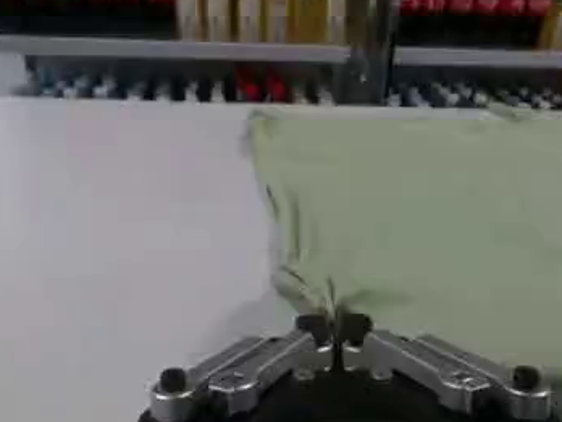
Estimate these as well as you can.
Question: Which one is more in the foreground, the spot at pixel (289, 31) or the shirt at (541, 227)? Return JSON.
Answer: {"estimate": "shirt at (541, 227)"}

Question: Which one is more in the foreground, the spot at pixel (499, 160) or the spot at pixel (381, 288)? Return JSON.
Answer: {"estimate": "spot at pixel (381, 288)"}

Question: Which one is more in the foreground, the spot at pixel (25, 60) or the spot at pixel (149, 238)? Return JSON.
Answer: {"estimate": "spot at pixel (149, 238)"}

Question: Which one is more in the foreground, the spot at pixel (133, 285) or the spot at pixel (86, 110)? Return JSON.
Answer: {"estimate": "spot at pixel (133, 285)"}

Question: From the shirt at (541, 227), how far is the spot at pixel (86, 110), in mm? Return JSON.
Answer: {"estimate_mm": 490}

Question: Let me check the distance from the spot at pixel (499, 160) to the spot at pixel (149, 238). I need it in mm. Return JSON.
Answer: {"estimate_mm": 363}

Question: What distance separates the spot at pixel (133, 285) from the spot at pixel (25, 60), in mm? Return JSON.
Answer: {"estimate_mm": 1497}

